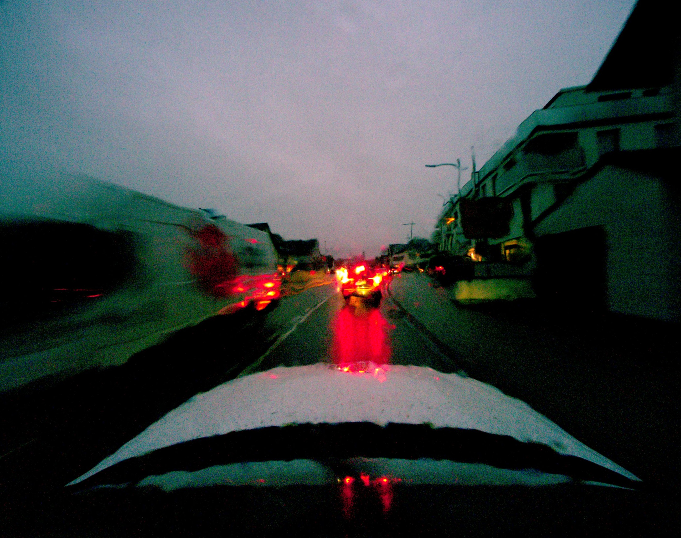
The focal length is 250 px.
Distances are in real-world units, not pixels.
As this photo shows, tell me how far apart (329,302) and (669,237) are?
33.0 ft

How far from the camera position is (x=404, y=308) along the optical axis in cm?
957

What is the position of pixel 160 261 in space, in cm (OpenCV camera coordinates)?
(-247, -8, 342)

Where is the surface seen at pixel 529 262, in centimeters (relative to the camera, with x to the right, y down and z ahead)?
(681, -18, 942)

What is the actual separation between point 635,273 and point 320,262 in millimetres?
55076

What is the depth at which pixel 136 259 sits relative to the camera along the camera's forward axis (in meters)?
2.98

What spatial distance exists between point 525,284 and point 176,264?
10.6 meters

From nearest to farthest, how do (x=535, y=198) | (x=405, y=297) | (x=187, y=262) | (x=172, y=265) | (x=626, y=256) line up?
1. (x=172, y=265)
2. (x=187, y=262)
3. (x=626, y=256)
4. (x=405, y=297)
5. (x=535, y=198)

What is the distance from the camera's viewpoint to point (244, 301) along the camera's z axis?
5284 mm

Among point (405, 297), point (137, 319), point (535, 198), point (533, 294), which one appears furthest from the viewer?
point (535, 198)

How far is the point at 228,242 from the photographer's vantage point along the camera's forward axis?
16.3 feet

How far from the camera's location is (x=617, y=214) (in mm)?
6178

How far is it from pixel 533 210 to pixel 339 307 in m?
15.8

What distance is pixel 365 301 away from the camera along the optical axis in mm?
11375

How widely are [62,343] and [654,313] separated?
31.5 feet

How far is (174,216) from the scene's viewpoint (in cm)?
362

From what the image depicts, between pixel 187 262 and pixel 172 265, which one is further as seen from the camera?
pixel 187 262

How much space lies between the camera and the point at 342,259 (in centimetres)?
1139

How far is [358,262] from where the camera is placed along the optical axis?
1149cm

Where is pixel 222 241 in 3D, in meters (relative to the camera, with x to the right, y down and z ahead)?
(-2.30, -0.48, 4.77)

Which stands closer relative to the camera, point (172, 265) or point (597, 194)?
point (172, 265)

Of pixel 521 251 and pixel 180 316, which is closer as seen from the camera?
pixel 180 316

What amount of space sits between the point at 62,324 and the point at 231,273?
2.81 m
